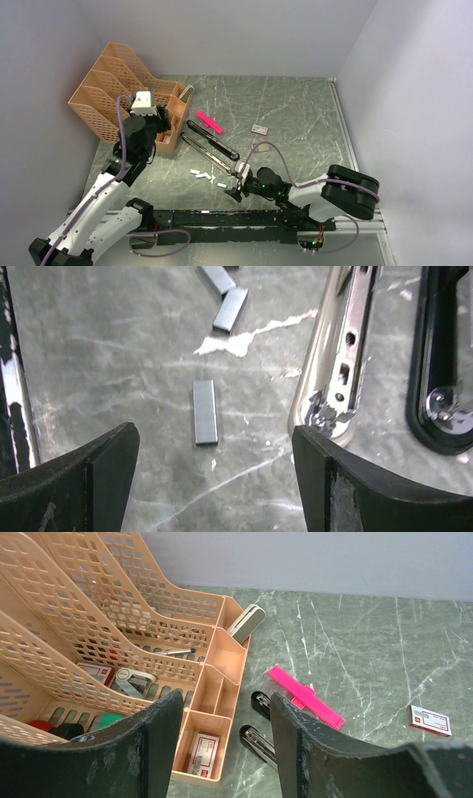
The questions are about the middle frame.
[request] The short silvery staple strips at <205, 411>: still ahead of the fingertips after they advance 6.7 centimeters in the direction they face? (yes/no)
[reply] No
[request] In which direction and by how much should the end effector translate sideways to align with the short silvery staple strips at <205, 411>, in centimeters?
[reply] Left: 0.7 centimeters
